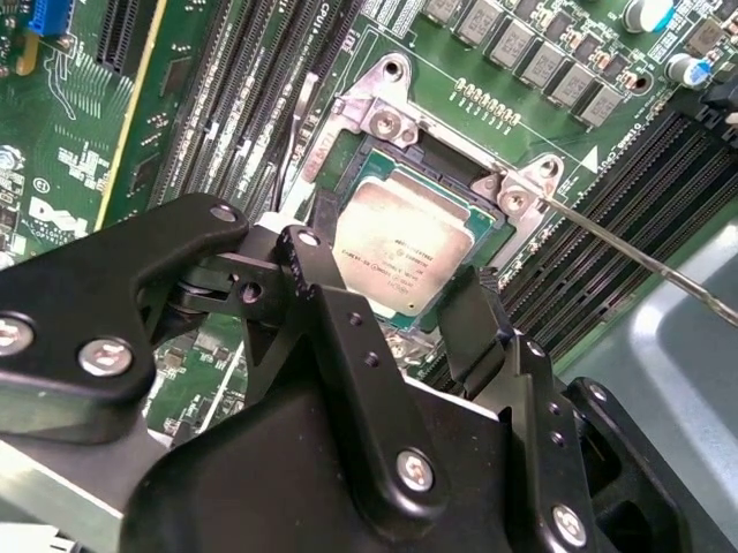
- is the spot at column 543, row 525 behind the thin silvery locking lever located at column 623, row 247 depth-wise
= No
- Please report the distance between the lens and the spot at column 714, row 454. (Unit: meters) Round it. Leave out the unit.
= 0.12
- What's the range from the camera to the spot at column 346, row 407, in meters? Round it. Leave out the unit.
= 0.07
- Is the spot at column 445, row 135 nearer the camera than the spot at column 53, row 304, or is it the reverse?
= spot at column 53, row 304
- I need to know: is the spot at column 213, row 67 over 0.06 meters from the camera?
= Yes
- Would you say the spot at column 295, row 411 lies more than 0.04 meters from where the camera is?
= Yes
